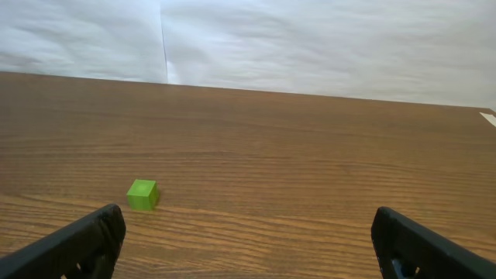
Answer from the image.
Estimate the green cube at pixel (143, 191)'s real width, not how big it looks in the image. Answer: Approximately 0.036 meters.
